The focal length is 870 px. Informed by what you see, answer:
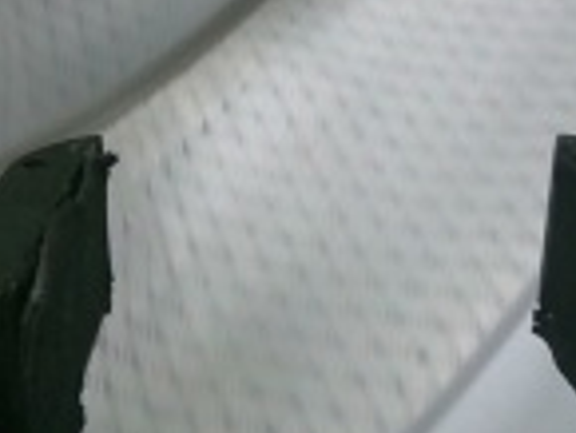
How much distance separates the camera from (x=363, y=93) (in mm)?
184

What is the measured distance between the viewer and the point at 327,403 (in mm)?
158

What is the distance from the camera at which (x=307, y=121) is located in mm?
180

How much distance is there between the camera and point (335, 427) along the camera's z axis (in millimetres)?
157

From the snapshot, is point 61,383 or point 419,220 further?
point 419,220

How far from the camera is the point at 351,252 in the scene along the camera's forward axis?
17.0 centimetres

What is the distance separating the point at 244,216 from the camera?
17.0 cm

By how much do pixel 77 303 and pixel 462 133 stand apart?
4.44 inches

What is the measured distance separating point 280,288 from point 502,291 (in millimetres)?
43

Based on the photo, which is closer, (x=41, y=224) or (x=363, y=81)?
(x=41, y=224)

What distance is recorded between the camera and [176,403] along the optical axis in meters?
0.153

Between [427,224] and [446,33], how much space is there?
0.156 ft

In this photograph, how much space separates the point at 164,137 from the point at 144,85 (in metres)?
0.012

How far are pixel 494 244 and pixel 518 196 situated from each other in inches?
0.49

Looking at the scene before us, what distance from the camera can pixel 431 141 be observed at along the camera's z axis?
0.182 m

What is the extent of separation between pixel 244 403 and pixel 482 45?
0.314 ft

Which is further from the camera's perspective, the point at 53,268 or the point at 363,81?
the point at 363,81

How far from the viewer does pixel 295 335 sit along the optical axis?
0.162 meters

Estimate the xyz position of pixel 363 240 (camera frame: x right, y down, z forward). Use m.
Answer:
(0.015, 0.004, 0.172)

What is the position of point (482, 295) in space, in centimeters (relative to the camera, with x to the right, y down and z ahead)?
(3.7, 1.5, 17.0)

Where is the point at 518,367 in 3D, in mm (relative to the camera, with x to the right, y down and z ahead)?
(43, 28, 167)
